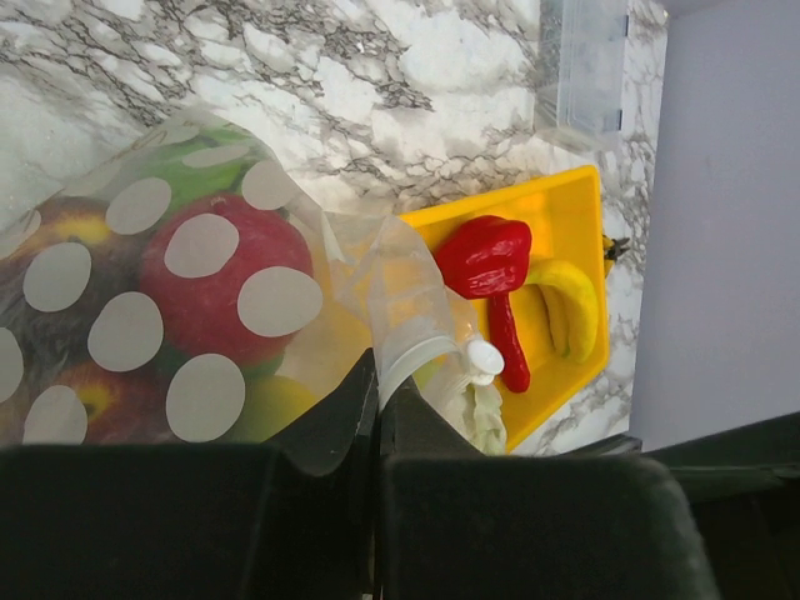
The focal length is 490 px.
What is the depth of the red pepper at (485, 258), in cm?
45.3
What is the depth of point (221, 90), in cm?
31.3
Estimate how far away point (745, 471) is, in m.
0.174
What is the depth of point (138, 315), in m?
0.175
